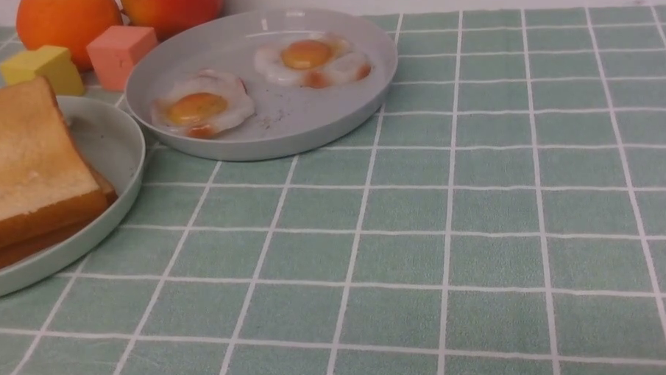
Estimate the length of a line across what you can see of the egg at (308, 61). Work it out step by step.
Physical size ≈ 7.8 cm
Opposite edges: (257, 70), (363, 52)
Size in the image = √((363 - 257)² + (70 - 52)²) = 108 px
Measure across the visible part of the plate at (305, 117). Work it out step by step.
Physical size ≈ 18.3 cm
Opposite edges: (128, 106), (397, 63)
Size in the image = √((397 - 128)² + (106 - 63)²) = 272 px
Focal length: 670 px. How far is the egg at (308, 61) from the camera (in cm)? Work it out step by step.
Distance from the camera = focal length × physical size / size in the image = 670 × 7.8 / 108 = 48.4 cm
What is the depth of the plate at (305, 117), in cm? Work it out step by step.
Distance from the camera = focal length × physical size / size in the image = 670 × 18.3 / 272 = 45.1 cm
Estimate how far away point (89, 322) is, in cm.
32.8
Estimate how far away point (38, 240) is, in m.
0.357
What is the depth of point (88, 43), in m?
0.495
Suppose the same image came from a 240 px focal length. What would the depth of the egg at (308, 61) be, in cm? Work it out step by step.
Distance from the camera = focal length × physical size / size in the image = 240 × 7.8 / 108 = 17.3 cm
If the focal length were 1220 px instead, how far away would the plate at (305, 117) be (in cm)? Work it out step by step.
Distance from the camera = focal length × physical size / size in the image = 1220 × 18.3 / 272 = 82.1 cm
